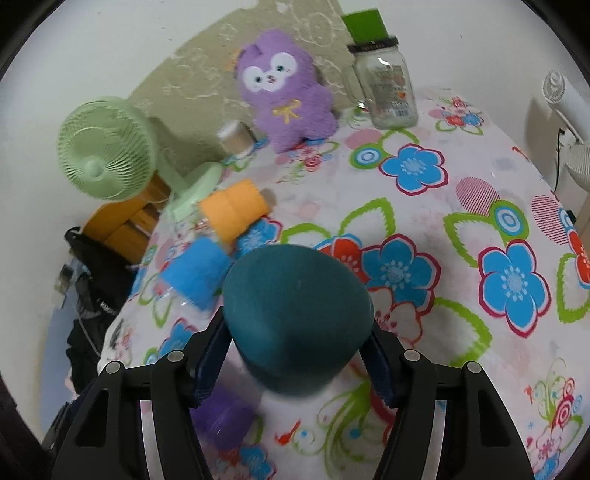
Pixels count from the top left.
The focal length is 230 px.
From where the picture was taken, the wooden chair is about 0.673 meters away.
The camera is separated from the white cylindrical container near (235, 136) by 0.407 meters.
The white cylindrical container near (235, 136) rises 0.073 meters from the table.
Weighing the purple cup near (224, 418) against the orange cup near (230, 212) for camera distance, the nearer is the purple cup.
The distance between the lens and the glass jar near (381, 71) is 0.210 meters.
